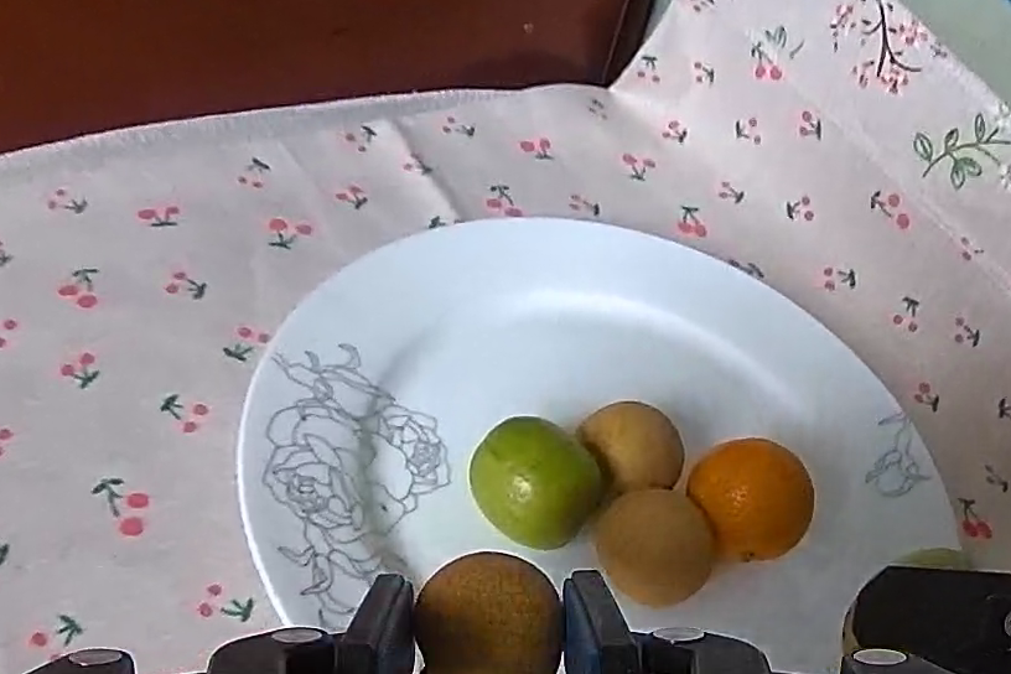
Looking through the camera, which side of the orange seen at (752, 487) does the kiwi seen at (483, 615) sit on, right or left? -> left
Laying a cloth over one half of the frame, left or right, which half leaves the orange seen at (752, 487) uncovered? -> left
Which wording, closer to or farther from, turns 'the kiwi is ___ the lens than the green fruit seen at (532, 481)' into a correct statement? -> closer to
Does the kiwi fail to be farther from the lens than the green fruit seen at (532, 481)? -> yes
